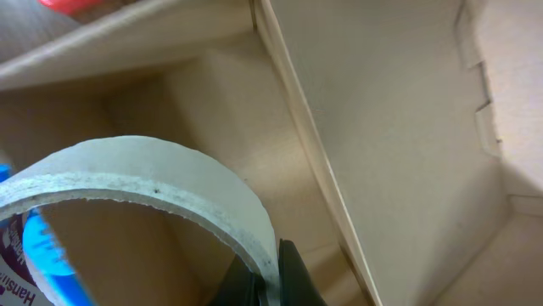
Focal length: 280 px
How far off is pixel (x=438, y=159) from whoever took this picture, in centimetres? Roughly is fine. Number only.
16
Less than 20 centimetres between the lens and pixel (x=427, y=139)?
yes
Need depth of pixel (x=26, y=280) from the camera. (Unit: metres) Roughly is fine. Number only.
0.10
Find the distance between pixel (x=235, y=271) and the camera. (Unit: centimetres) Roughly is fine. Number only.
7
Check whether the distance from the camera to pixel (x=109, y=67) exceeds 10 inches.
no
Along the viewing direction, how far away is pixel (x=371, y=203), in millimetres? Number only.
138
